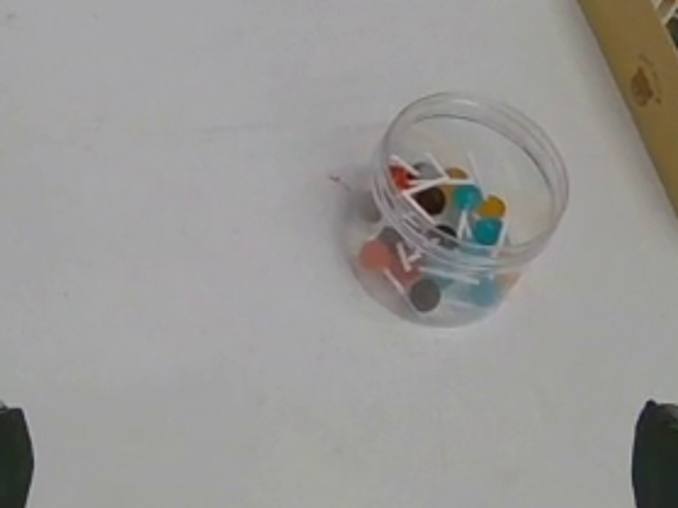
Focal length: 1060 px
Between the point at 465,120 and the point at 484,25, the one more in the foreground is the point at 465,120.
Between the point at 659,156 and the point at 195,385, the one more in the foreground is the point at 195,385.
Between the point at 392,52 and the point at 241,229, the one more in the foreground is the point at 241,229.
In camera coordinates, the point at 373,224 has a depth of 0.492 m.
